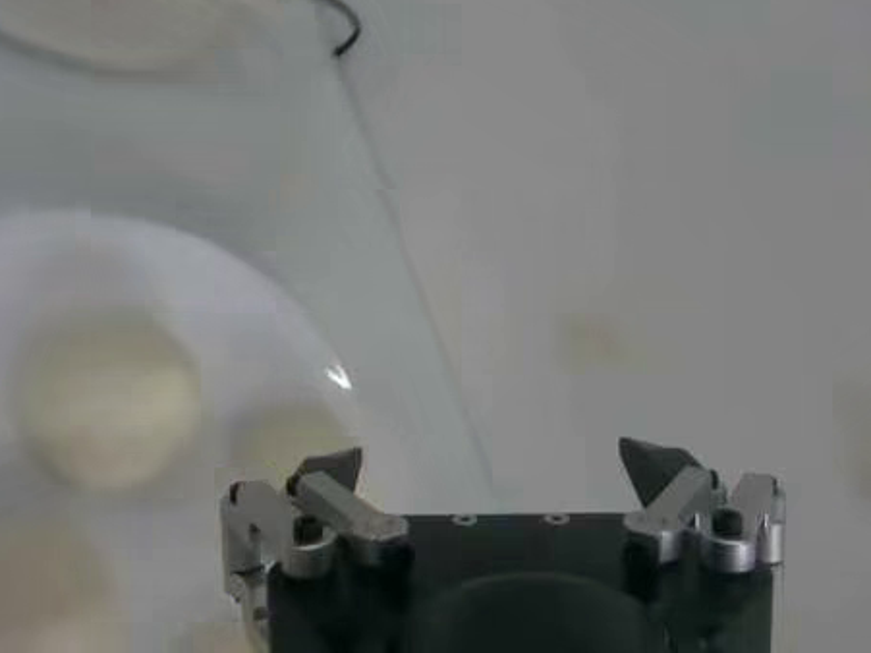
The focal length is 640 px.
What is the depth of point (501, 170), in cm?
58.8
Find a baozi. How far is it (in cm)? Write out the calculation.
Position in the image: (105, 404)
Edge pixels: (45, 336), (170, 462)
Size in pixels = √((170 - 45)² + (462 - 336)²) = 177 px
Real size ≈ 8.3 cm
Depth = focal length × real size / size in pixels = 640 × 8.3 / 177 = 30.0 cm
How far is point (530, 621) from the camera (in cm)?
12.4
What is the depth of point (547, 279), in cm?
57.1
